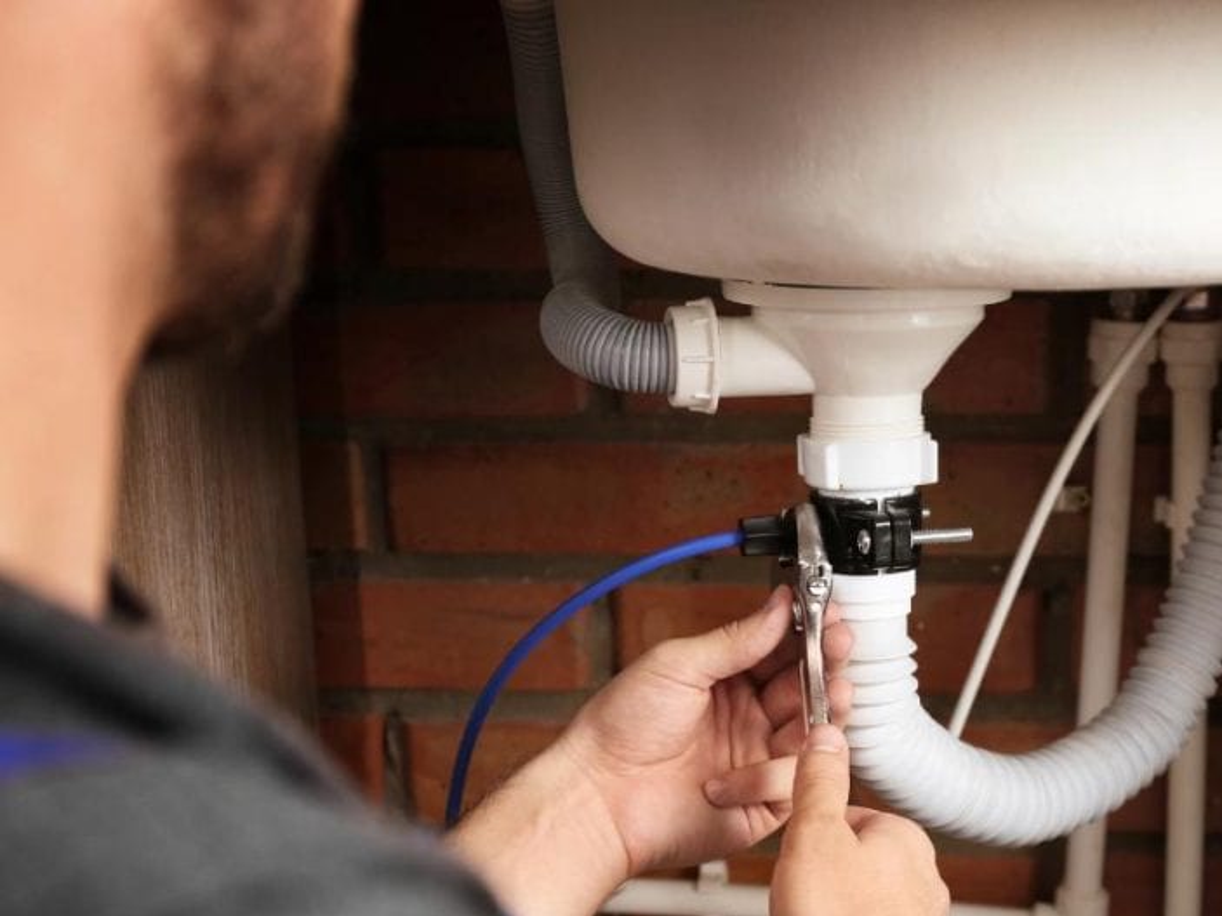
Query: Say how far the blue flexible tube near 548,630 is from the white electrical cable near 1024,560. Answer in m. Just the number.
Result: 0.25
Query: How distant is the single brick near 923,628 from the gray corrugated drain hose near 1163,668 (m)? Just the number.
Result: 0.16
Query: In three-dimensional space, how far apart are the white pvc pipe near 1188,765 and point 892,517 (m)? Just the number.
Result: 0.34
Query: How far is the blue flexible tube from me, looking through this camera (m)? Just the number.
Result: 1.28
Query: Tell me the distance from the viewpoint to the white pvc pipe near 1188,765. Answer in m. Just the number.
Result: 1.46
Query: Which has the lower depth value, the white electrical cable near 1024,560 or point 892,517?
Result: point 892,517
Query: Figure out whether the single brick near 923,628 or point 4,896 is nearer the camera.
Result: point 4,896
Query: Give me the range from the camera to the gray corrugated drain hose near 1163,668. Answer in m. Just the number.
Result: 1.36
